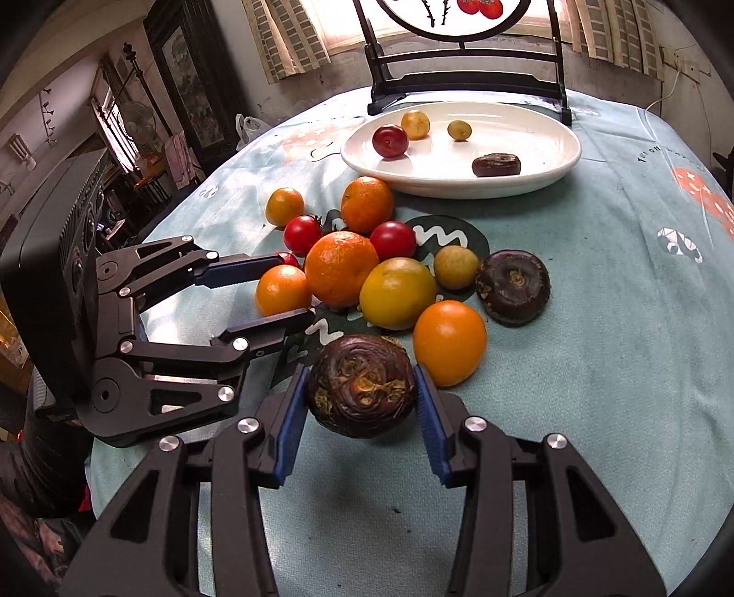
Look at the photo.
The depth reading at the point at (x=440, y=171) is 24.3 centimetres.
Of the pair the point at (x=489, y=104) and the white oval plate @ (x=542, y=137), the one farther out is the point at (x=489, y=104).
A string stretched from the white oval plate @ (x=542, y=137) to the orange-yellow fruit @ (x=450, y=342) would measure 29.9 centimetres.
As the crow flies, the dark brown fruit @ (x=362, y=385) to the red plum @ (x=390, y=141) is 25.5 centimetres.
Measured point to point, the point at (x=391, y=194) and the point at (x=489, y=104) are 25.6 centimetres apart.
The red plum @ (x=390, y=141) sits 26.1 centimetres from the camera.
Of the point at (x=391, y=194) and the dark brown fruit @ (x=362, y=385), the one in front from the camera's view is the dark brown fruit @ (x=362, y=385).
